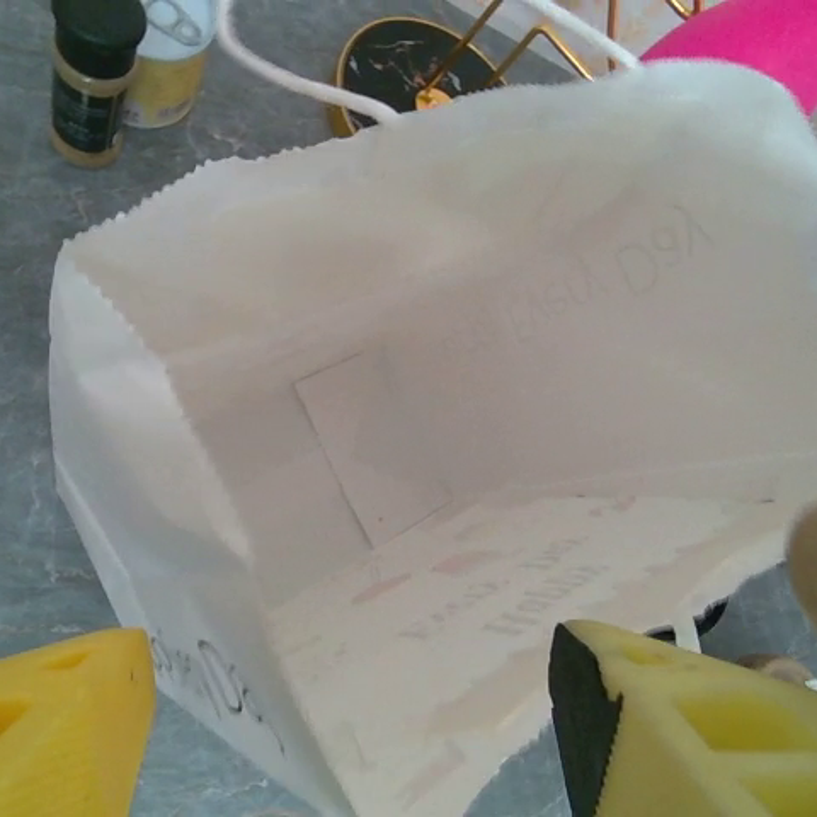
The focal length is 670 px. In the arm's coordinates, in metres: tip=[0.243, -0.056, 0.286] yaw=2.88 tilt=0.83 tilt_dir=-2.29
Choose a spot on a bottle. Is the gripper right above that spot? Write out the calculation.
Bottle: at (92, 77)
Where the gripper would land: (118, 614)
Gap right in the image ~ -0.040 m
Gap up in the image ~ 0.248 m
Image right, in the arm's axes = (cos(yaw), sin(yaw)) = (cos(2.88), sin(2.88)) = (-0.966, 0.259)
Image up, in the arm's axes = (-sin(yaw), cos(yaw)) = (-0.259, -0.966)
Move = gap right * image right + gap up * image up = -0.040 * (-0.966, 0.259) + 0.248 * (-0.259, -0.966) = (-0.026, -0.250) m
New position = tip + move = (0.243, -0.056) + (-0.026, -0.250) = (0.217, -0.306) m
Length of the move = sqrt((-0.026)**2 + (-0.250)**2) = 0.251 m
Lined up (within 0.02 m)? 0.251 >= 0.02, so no
